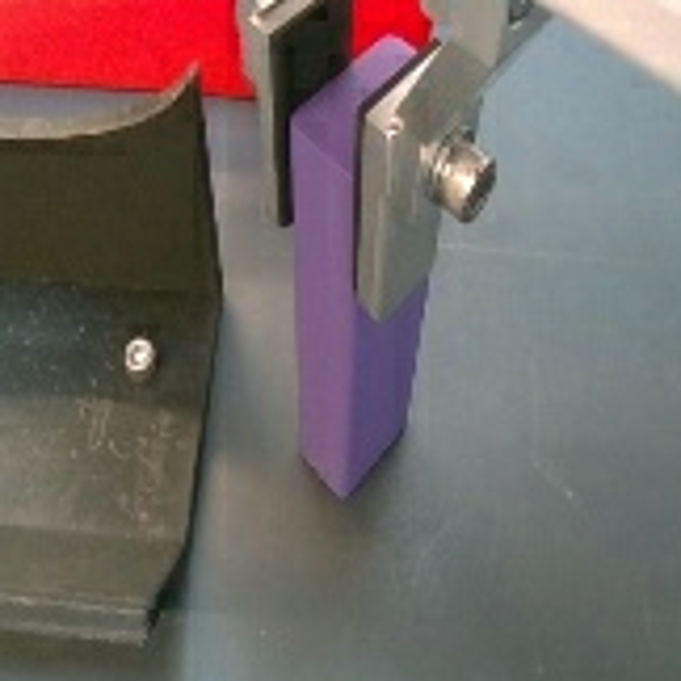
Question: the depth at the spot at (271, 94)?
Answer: 5.3 in or so.

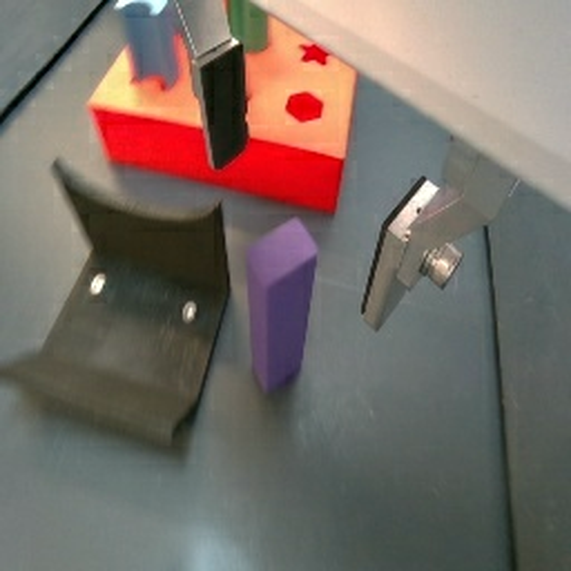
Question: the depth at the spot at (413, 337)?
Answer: 10.6 in or so.

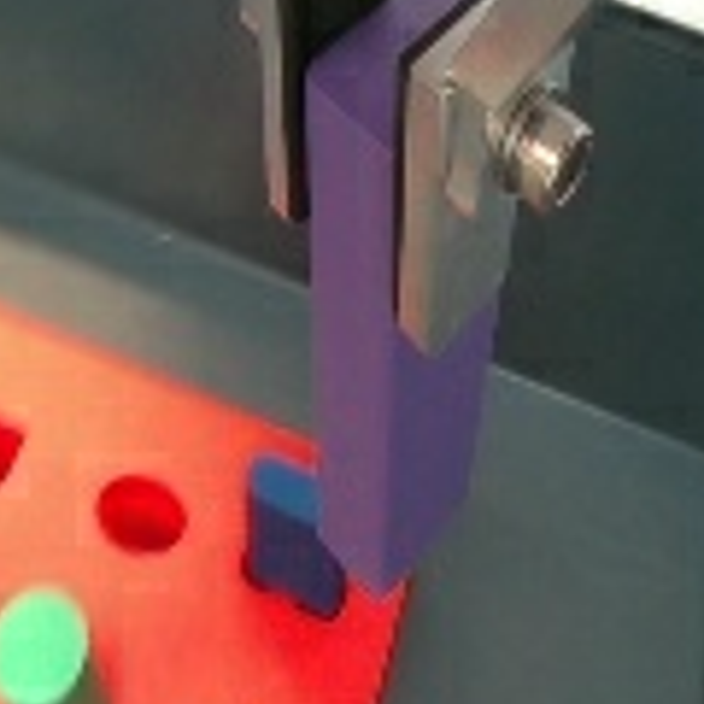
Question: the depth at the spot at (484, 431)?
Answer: 18.1 in or so.

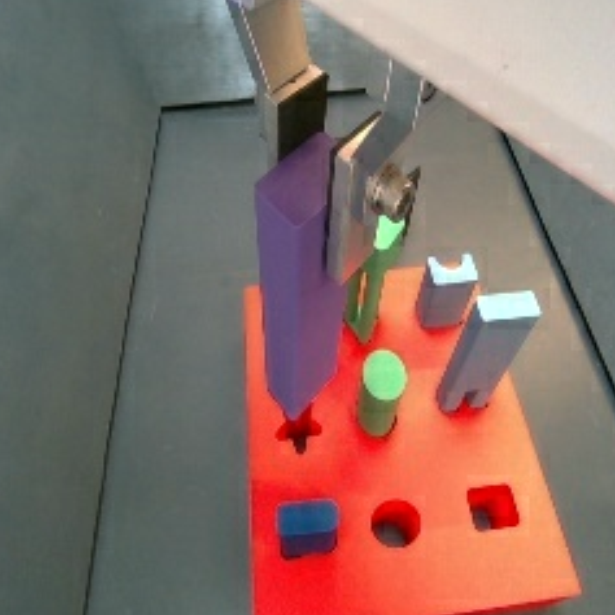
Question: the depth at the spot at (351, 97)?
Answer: 24.8 in or so.

